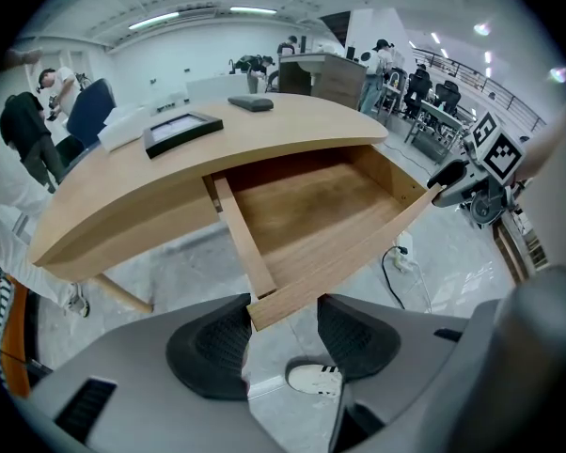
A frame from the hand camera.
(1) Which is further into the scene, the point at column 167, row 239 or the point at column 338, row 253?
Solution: the point at column 167, row 239
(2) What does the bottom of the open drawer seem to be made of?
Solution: Wood
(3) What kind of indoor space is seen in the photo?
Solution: A workshop, lab or office
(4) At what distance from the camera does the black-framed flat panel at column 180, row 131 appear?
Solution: roughly 5.6 in
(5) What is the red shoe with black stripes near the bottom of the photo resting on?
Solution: The shoe with black stripes is white, not red, and it's on the floor.
